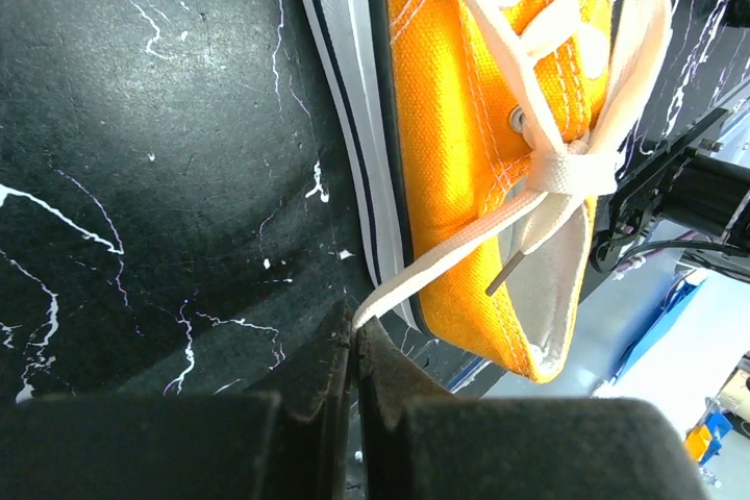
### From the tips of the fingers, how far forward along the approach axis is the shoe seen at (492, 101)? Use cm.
2.5 cm

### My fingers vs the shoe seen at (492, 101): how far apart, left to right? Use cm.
right: 3.7 cm

